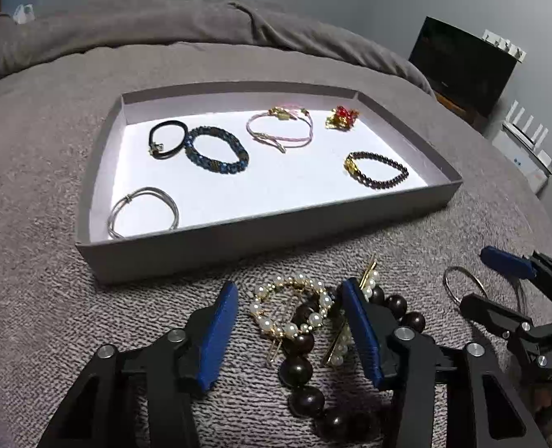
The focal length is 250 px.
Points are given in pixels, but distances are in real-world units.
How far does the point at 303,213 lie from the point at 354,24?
8.934 feet

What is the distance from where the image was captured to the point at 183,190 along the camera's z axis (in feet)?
0.548

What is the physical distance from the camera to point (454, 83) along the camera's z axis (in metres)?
1.086

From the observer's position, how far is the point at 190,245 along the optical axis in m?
0.109

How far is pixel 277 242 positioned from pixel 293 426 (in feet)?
0.301

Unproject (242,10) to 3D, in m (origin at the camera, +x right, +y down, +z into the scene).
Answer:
(-0.105, -0.603, 0.521)

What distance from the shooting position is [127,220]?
14.0cm

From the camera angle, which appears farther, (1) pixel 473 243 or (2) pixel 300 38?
(2) pixel 300 38

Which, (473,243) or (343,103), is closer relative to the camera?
(473,243)

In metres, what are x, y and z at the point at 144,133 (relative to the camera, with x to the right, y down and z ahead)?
(-0.126, -0.085, 0.207)

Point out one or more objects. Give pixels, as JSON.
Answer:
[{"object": "pearl ring", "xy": [288, 308]}]

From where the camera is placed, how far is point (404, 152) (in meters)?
0.254

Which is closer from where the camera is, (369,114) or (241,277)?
(241,277)

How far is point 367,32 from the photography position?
5.747 feet

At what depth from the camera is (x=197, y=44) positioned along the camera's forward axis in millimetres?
489

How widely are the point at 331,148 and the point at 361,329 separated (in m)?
0.192

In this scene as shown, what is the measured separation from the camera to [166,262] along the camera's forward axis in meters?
0.111

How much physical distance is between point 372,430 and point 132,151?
9.79 inches
